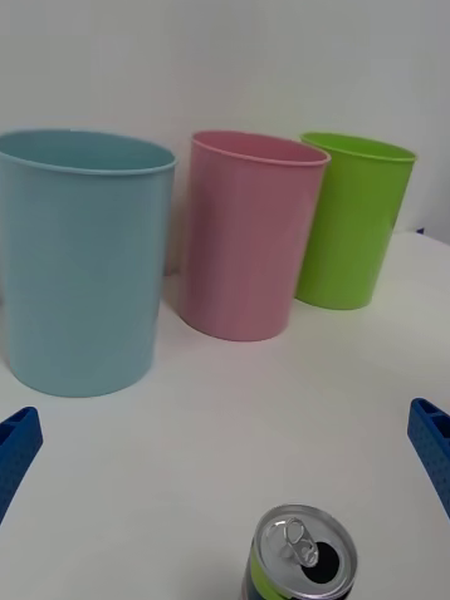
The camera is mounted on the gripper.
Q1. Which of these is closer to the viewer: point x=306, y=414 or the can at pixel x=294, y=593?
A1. The can at pixel x=294, y=593.

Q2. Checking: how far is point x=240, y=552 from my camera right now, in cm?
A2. 35.6 cm.

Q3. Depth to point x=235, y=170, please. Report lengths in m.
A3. 0.507 m.

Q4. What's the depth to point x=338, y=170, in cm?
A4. 62.5 cm.

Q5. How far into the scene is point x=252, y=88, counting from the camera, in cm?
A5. 66.8 cm.

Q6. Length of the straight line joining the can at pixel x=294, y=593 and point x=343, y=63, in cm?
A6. 72.8 cm.

